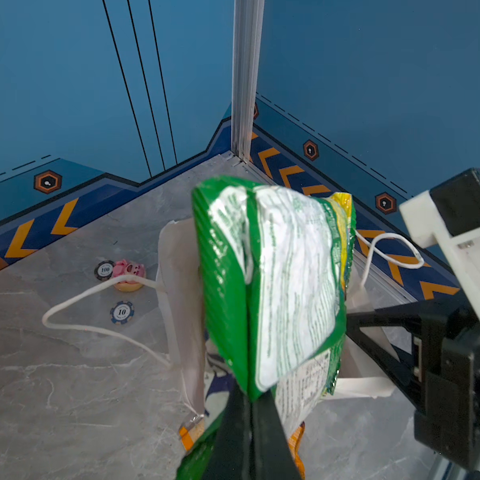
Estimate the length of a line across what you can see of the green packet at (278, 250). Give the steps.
Actual size: about 5.6 cm
Edges: (271, 185), (291, 371)
Size in the image = sqrt((291 - 271)^2 + (371 - 185)^2) = 187 px
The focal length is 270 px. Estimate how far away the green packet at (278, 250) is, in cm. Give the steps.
Distance = focal length * actual size / size in the image = 270 * 5.6 / 187 = 8.1 cm
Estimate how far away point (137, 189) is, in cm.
64.0
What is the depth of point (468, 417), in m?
0.136
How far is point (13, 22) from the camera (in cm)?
34.7
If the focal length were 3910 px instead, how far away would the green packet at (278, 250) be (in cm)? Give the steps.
Distance = focal length * actual size / size in the image = 3910 * 5.6 / 187 = 117.1 cm
